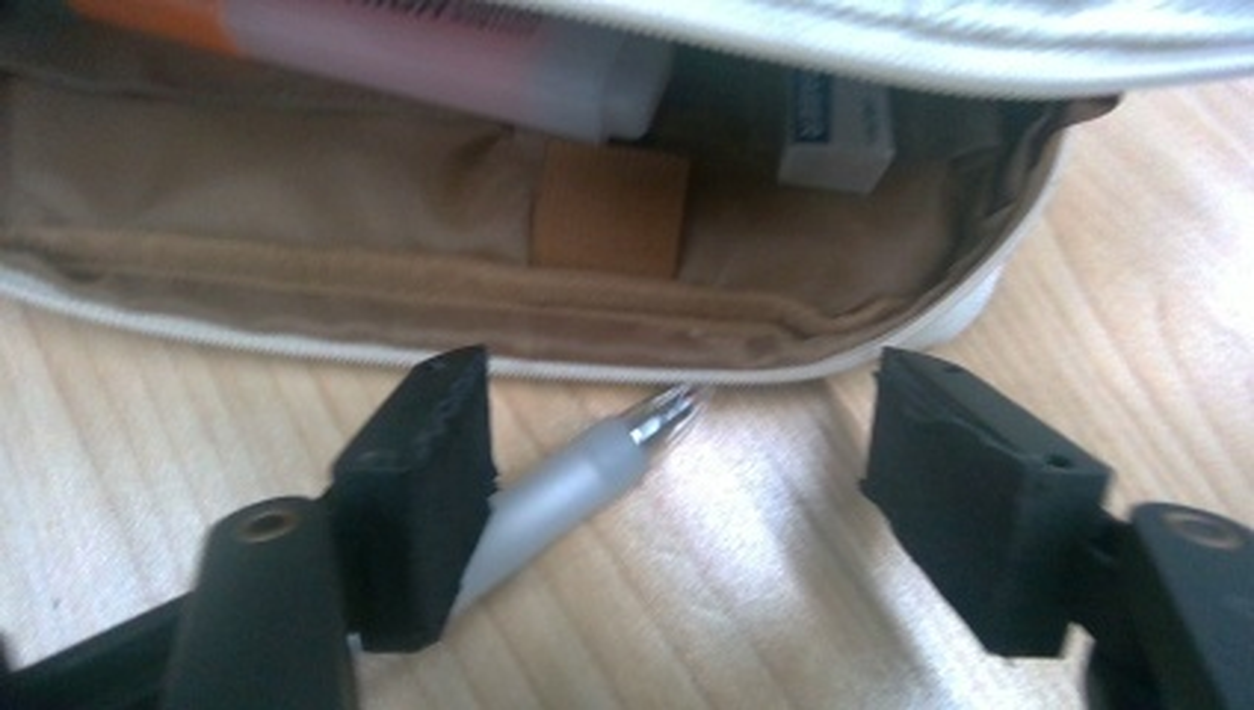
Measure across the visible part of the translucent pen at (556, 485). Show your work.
Physical size ≈ 1.1 cm
Endpoints: (540, 463), (583, 520)
Size in pixels = √((583 - 540)² + (520 - 463)²) = 71 px
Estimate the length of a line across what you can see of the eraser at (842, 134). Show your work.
Physical size ≈ 1.8 cm
Endpoints: (791, 126), (890, 142)
Size in pixels = √((890 - 791)² + (142 - 126)²) = 100 px
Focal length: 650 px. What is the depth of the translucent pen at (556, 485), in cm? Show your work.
Distance from the camera = focal length · physical size / size in pixels = 650 · 1.1 / 71 = 10.1 cm
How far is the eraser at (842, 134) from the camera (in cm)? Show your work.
Distance from the camera = focal length · physical size / size in pixels = 650 · 1.8 / 100 = 11.7 cm
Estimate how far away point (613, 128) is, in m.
0.113
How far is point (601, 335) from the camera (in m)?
0.113
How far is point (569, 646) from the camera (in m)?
0.098
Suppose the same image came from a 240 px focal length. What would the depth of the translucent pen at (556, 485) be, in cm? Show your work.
Distance from the camera = focal length · physical size / size in pixels = 240 · 1.1 / 71 = 3.7 cm
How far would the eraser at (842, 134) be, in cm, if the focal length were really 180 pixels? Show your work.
Distance from the camera = focal length · physical size / size in pixels = 180 · 1.8 / 100 = 3.2 cm
